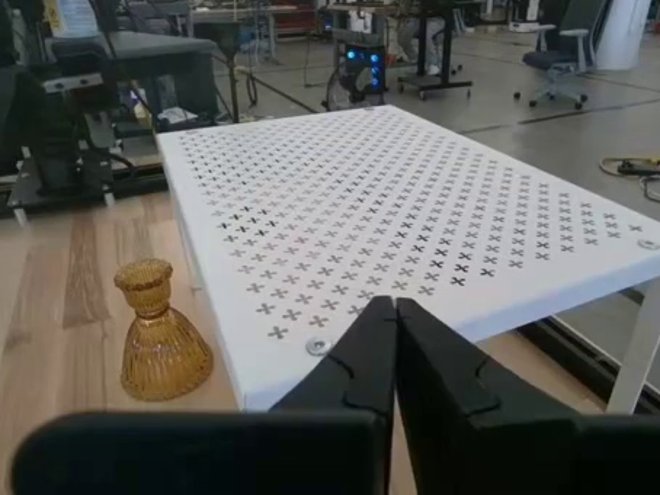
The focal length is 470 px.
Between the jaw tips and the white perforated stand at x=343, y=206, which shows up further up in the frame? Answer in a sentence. The white perforated stand at x=343, y=206 is further up in the frame.
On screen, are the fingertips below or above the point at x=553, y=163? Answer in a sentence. In the image, the fingertips are below the point at x=553, y=163.
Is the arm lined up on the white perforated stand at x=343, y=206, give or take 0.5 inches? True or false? false
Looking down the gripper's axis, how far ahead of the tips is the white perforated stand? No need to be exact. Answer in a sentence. The gripper's remaining advance to be level with the white perforated stand is 6 inches.
